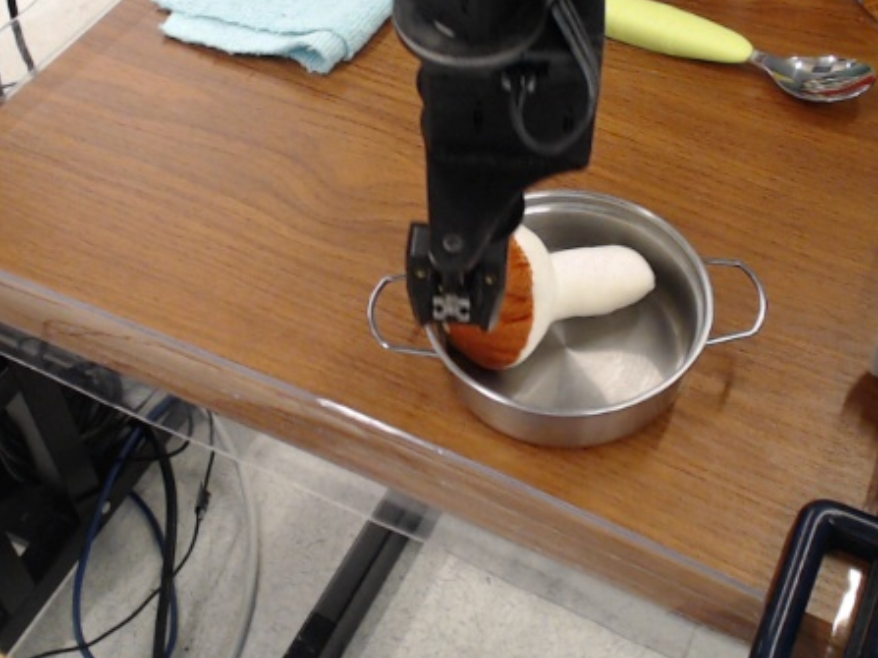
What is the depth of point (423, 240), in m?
0.335
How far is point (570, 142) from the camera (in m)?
0.327
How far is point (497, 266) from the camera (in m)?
0.331
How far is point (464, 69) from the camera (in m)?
0.300
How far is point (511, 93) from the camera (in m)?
0.314
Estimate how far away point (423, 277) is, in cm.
34.0
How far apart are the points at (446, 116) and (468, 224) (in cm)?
3.0
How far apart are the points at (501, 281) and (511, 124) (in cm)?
4.6
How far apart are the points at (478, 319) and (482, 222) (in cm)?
6.1
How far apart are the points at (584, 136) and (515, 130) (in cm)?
1.9
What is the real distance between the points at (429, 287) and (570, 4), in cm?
9.2
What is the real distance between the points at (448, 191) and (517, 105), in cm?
3.1
